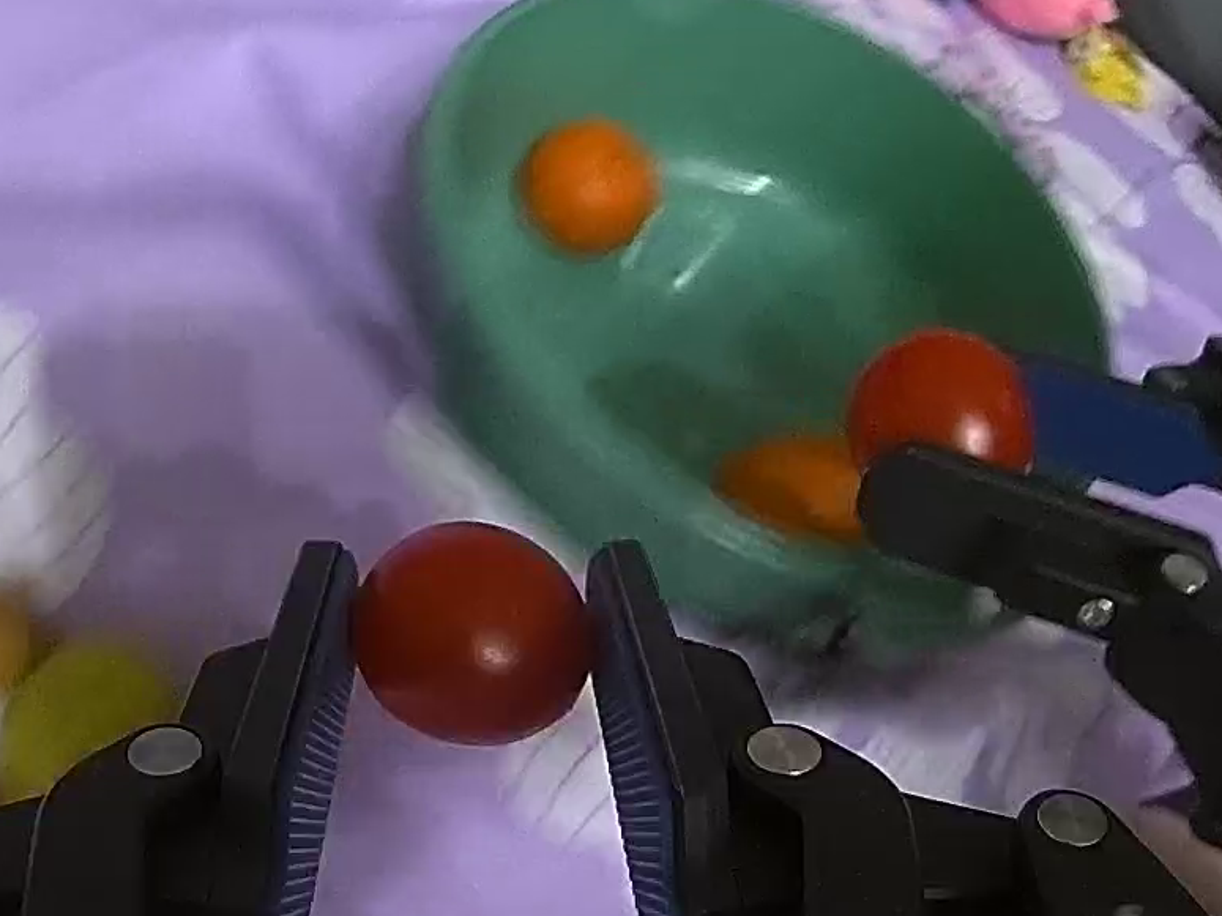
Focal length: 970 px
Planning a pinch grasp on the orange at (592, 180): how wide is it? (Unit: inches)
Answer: 1.6in or so.
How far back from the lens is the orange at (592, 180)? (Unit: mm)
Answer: The depth is 293mm.
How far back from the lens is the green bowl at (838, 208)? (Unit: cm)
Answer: About 33.2cm from the camera.
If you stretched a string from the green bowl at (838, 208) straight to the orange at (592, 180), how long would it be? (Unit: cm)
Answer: Around 10.3cm, point to point.
